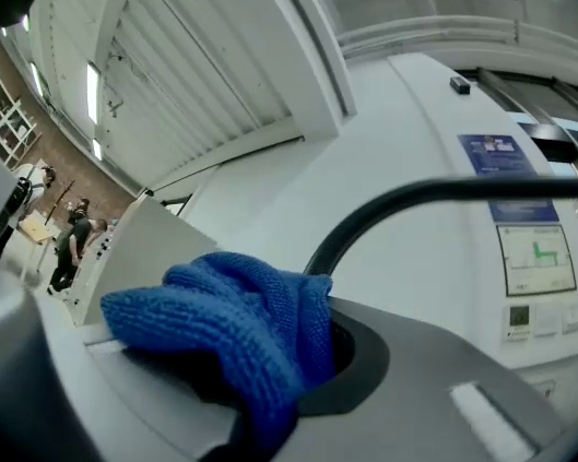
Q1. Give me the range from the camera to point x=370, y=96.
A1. About 95 cm.

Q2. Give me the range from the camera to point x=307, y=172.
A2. About 84 cm.

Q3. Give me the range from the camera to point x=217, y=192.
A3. About 127 cm.

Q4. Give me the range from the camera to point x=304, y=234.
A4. About 65 cm.

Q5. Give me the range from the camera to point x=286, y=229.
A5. About 71 cm.

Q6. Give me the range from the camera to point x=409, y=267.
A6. About 41 cm.

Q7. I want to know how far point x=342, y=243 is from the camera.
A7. About 13 cm.

